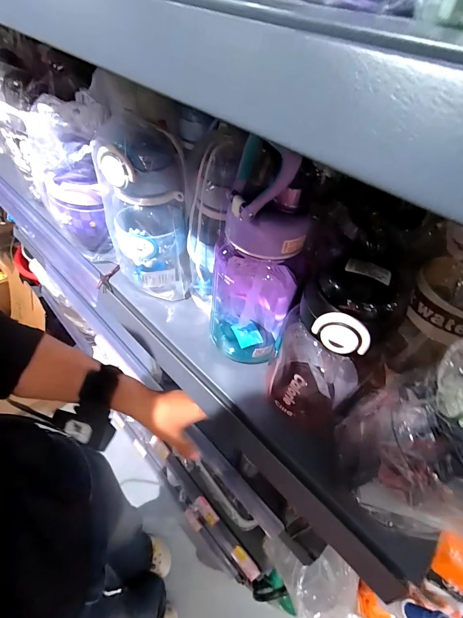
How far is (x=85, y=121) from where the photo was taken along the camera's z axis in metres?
0.327

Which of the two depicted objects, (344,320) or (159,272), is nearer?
(344,320)

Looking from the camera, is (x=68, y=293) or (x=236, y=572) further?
(x=236, y=572)

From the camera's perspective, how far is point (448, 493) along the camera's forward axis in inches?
8.83

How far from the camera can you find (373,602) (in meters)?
0.703

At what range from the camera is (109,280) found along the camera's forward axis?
16.74 inches

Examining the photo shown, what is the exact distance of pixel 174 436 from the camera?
0.364 m

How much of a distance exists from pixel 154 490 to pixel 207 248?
1.108 m

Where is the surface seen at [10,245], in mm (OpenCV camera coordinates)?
(-954, -273, 1268)

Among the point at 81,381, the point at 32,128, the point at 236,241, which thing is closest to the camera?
the point at 236,241

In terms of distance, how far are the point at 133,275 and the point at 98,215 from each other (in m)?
0.091

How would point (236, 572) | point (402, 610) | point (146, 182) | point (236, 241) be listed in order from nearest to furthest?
1. point (236, 241)
2. point (146, 182)
3. point (402, 610)
4. point (236, 572)

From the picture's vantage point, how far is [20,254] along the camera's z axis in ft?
3.959

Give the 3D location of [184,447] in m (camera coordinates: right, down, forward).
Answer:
(-0.059, 0.175, 0.373)

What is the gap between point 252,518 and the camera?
22.92 inches

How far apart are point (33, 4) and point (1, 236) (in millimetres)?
1137

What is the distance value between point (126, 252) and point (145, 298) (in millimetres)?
69

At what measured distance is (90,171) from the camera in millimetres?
368

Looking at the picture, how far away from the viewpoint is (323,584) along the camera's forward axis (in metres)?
0.503

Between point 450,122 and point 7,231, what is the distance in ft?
4.963

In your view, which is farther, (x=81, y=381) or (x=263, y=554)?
(x=263, y=554)

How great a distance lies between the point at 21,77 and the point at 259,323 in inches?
18.16

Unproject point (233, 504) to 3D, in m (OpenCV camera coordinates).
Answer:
(0.005, 0.403, 0.606)
